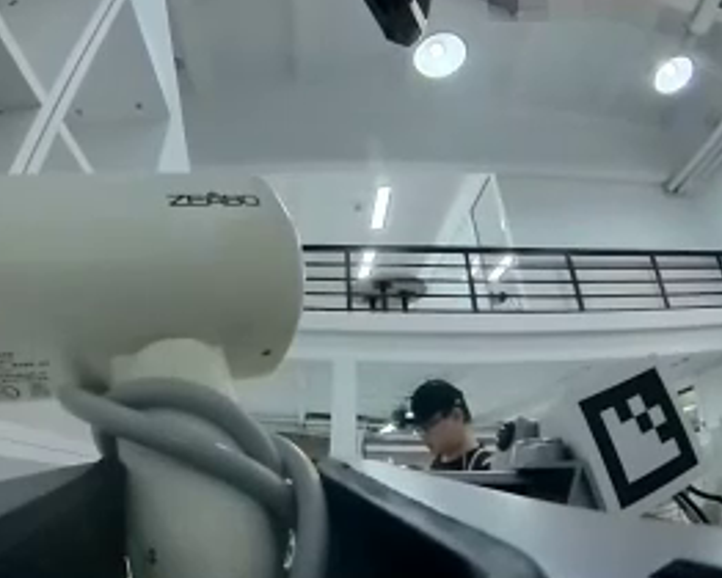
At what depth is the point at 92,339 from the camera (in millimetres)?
99

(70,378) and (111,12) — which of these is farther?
(111,12)

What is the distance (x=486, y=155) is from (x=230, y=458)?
5.54m

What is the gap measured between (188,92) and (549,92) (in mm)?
4893

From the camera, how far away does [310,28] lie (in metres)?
4.44

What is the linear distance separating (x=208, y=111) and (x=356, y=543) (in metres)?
5.76

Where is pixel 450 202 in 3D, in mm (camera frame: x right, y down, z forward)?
(1190, -1110, 5587)

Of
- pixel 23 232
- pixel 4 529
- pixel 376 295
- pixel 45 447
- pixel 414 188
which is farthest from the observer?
pixel 414 188

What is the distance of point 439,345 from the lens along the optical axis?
13.341 ft

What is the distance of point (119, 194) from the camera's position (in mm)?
104

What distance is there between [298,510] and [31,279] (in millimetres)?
95

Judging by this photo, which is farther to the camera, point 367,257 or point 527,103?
point 527,103

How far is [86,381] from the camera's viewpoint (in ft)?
0.33

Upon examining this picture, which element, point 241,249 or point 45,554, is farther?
point 241,249

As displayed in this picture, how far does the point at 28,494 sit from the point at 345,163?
4999mm

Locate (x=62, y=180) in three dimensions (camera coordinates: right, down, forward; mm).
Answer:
(-86, -32, 98)

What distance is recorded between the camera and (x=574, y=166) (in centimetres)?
528.0

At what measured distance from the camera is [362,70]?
5.12 metres

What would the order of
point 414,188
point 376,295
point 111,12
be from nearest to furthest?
point 111,12 < point 376,295 < point 414,188

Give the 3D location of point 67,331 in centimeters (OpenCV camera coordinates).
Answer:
(-7.9, 1.3, 9.5)

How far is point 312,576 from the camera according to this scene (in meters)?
0.09

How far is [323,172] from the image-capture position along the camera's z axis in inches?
191.37

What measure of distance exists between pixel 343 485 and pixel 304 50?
5538mm
